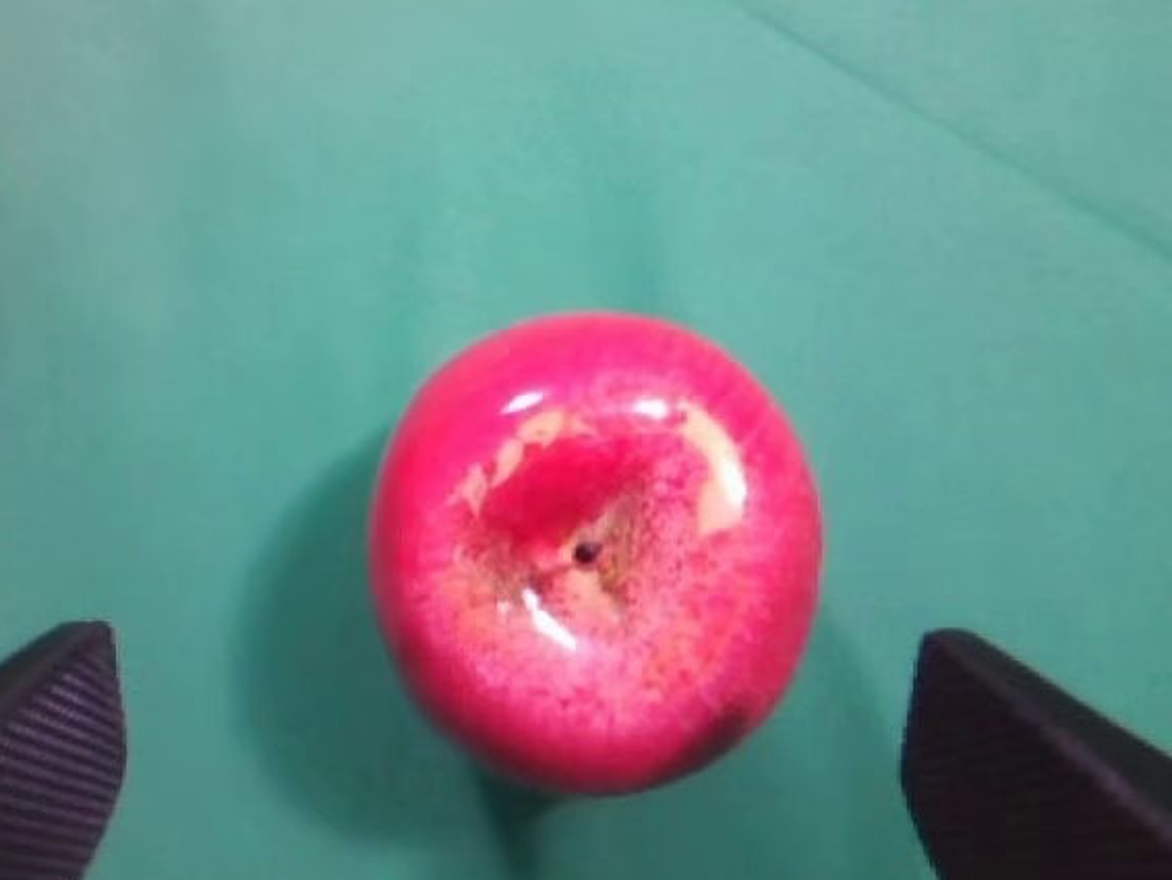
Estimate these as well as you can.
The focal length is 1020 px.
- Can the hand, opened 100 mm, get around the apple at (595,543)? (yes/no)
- Yes.
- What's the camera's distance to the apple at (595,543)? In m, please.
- The depth is 0.157 m.
